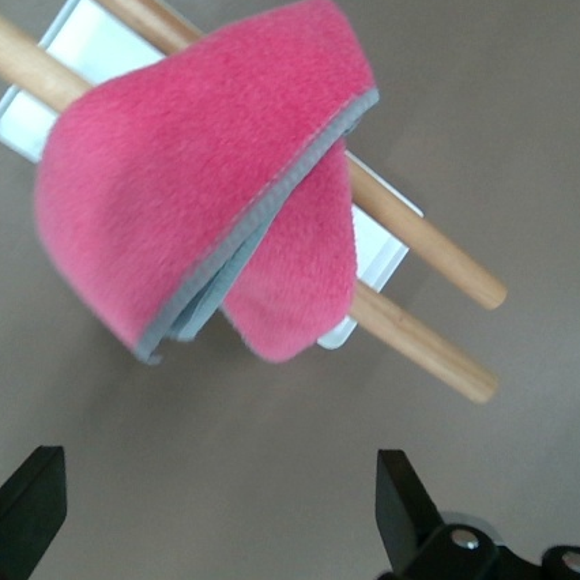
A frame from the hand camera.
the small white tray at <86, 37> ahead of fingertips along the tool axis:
127 mm
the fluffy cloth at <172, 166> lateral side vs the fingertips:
left
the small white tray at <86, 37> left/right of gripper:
left
